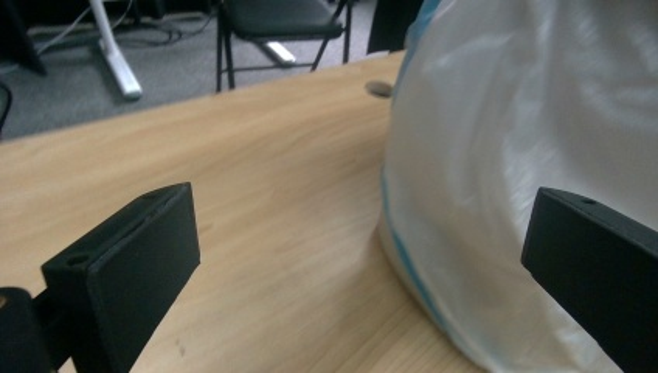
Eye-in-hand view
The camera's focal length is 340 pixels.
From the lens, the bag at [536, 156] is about 13.7cm away.
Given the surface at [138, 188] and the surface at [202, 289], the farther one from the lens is the surface at [138, 188].
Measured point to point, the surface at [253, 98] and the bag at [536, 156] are 38.1cm apart.
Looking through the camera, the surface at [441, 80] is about 15.6cm away.
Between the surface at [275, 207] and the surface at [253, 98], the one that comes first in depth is the surface at [275, 207].
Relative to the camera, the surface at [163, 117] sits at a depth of 40.1cm.
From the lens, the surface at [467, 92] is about 14.9cm away.
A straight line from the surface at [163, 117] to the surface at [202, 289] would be 23.5cm long.
